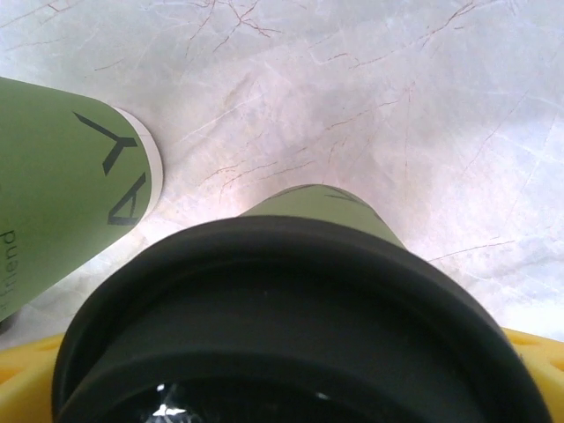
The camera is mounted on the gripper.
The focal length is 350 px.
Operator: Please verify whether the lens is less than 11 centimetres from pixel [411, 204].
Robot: nope
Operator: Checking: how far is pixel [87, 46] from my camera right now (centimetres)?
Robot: 15.6 centimetres
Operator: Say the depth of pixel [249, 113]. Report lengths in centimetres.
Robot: 15.3 centimetres
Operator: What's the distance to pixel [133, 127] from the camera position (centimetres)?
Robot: 14.6 centimetres
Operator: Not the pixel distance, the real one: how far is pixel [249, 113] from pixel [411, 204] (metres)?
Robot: 0.082 metres
